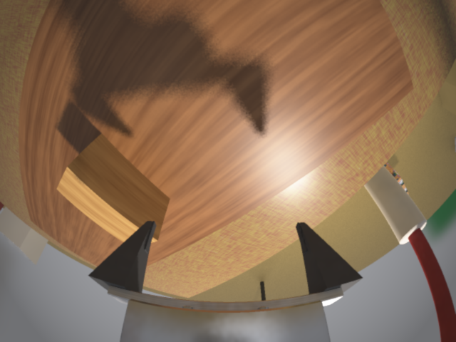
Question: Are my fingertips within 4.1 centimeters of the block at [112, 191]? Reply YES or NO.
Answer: NO

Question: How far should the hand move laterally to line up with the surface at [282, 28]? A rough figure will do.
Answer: 4 centimeters to the right

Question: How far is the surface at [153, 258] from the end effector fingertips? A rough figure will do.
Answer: 25 centimeters

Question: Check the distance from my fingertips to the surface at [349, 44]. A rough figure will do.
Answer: 17 centimeters

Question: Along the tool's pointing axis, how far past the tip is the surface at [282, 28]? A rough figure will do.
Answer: 6 centimeters

